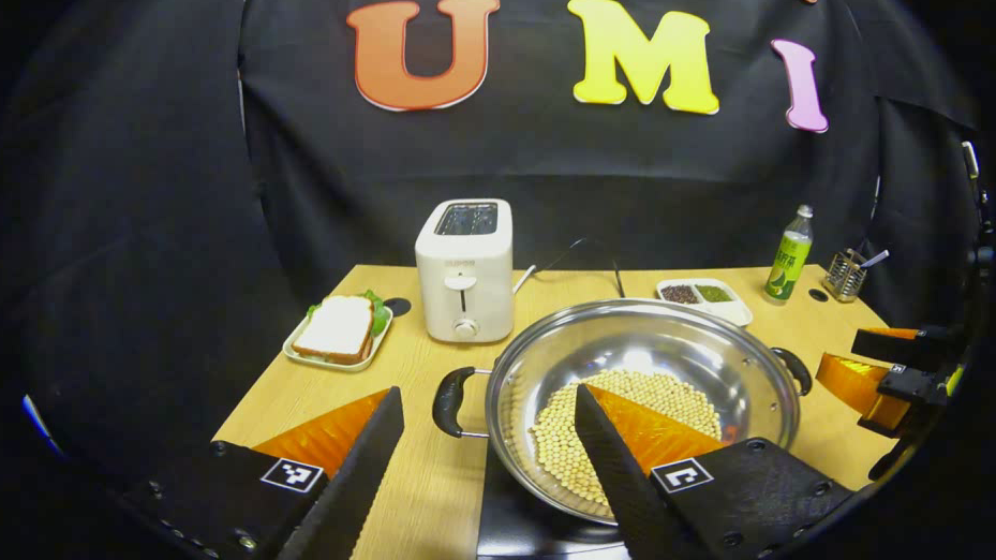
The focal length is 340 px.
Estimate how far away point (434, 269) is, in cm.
39.8
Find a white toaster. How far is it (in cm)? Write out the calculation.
Location: (462, 269)
Edge pixels: (420, 273), (513, 270)
Span in the image = √((513 - 420)² + (273 - 270)²) = 93 px
Actual span ≈ 11.3 cm
Distance = focal length · actual span / span in the image = 340 · 11.3 / 93 = 41.3 cm
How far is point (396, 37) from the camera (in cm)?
53.0
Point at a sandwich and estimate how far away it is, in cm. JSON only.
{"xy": [340, 334], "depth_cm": 40.1}
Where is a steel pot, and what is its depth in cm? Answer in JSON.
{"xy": [651, 339], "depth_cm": 32.5}
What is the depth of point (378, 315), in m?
0.46
